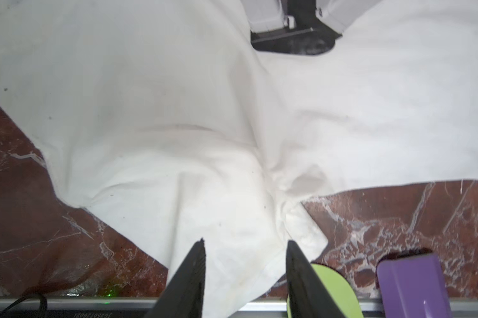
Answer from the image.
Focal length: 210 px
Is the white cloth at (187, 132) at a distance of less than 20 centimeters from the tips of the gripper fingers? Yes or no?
yes
